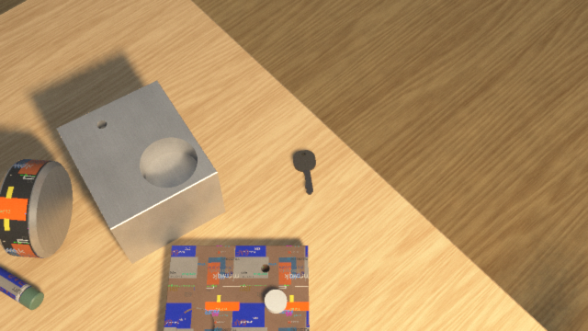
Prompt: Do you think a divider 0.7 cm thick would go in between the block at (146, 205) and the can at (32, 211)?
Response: Yep

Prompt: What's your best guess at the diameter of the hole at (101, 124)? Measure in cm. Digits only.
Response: 0.9

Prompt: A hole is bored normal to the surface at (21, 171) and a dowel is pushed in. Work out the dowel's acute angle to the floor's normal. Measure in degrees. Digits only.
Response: 21

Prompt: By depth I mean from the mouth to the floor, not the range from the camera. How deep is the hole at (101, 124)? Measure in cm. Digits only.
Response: 0.9

